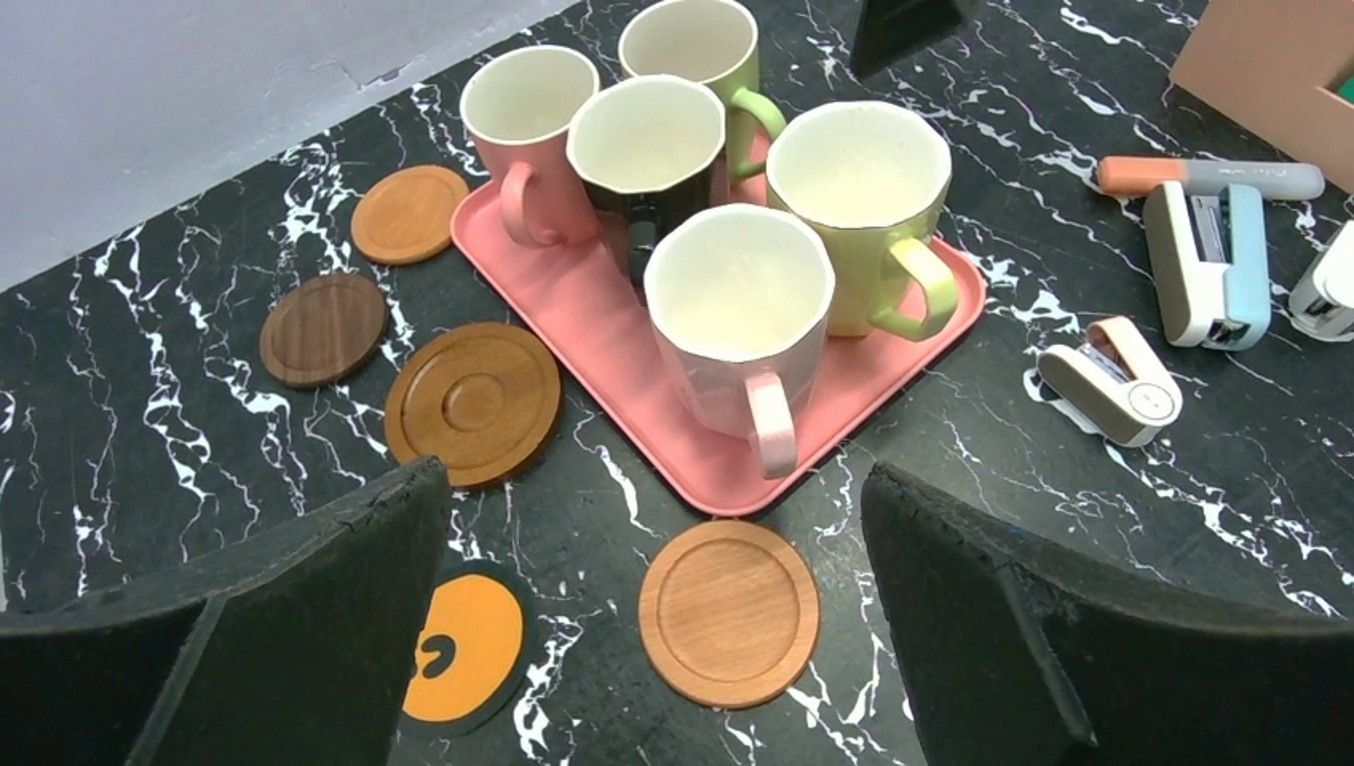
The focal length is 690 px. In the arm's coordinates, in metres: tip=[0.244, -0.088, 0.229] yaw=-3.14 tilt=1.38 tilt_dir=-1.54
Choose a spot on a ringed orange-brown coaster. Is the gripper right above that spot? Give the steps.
Ringed orange-brown coaster: at (725, 591)
Going straight down, the gripper lands at: (712, 634)
Gap right in the image ≈ 0.008 m
Gap up in the image ≈ 0.021 m
Image right, in the arm's axes = (cos(yaw), sin(yaw)) = (cos(-3.14), sin(-3.14)) = (-1.000, -0.002)
Image up, in the arm's axes = (-sin(yaw), cos(yaw)) = (0.002, -1.000)
Move = gap right × image right + gap up × image up = 0.008 × (-1.000, -0.002) + 0.021 × (0.002, -1.000) = (-0.008, -0.021) m
Goal = tip + move = (0.244, -0.088) + (-0.008, -0.021) = (0.236, -0.109) m
Distance to move = √((-0.008)² + (-0.021)²) = 0.022 m
Lined up (within 0.02 m)? 0.022 ≥ 0.02, so no
